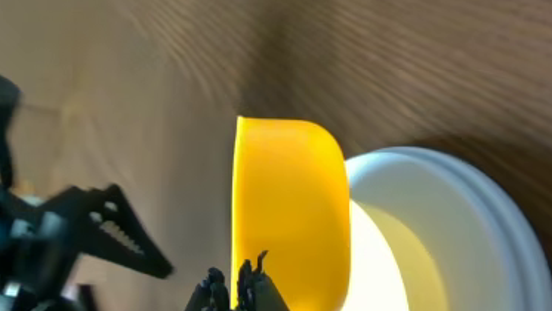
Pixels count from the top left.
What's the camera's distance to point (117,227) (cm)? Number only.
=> 32.2
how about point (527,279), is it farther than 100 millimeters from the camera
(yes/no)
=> yes
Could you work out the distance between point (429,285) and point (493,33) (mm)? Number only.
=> 139
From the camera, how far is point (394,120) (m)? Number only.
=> 0.314
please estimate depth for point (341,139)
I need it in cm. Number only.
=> 34.7
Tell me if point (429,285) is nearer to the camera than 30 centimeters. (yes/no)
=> yes
